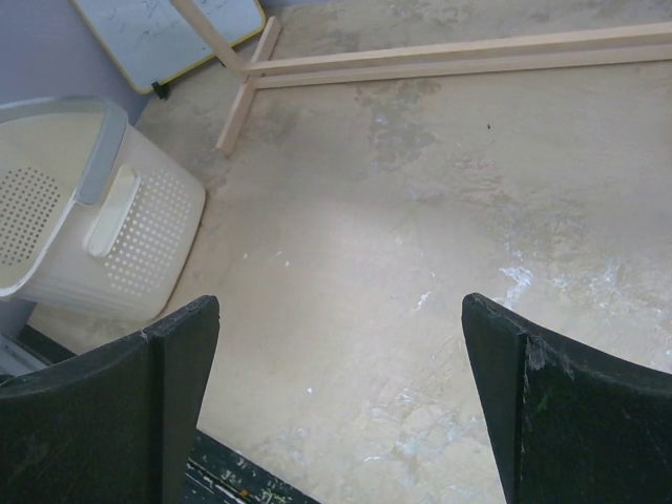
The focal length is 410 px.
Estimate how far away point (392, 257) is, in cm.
48.6
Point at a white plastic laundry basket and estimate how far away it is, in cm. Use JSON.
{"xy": [101, 210], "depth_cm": 47.5}
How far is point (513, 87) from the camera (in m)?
0.503
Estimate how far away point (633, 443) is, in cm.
6.2
